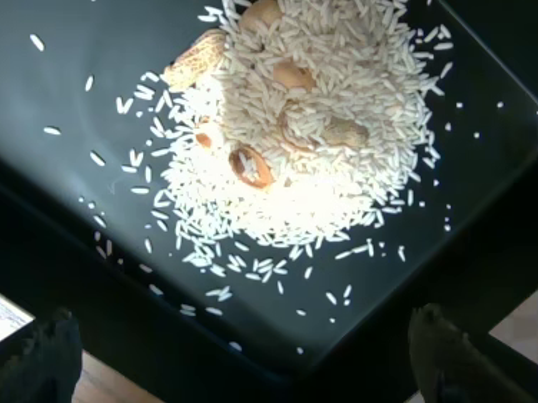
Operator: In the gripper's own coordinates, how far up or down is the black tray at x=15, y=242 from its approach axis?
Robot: 3.1 cm down
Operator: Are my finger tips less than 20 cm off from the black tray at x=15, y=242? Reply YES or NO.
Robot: YES
